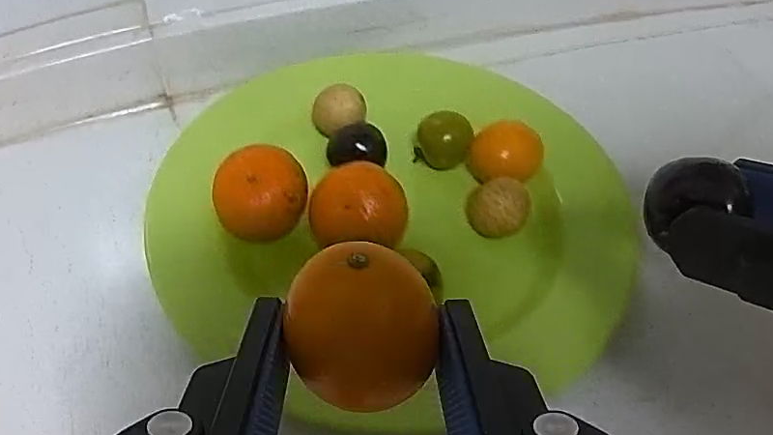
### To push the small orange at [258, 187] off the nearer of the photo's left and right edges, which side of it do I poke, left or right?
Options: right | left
right

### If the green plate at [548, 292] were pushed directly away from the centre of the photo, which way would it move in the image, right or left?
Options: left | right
right

